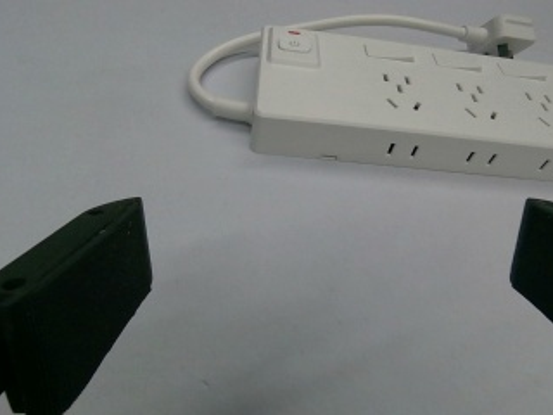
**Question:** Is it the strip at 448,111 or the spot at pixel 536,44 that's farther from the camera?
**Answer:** It's the spot at pixel 536,44.

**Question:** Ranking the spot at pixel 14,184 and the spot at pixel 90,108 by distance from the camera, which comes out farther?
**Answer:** The more distant is the spot at pixel 90,108.

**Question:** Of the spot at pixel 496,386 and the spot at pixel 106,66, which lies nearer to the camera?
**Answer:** The spot at pixel 496,386 is closest.

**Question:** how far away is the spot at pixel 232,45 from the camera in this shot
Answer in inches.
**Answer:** Around 9.4 in.

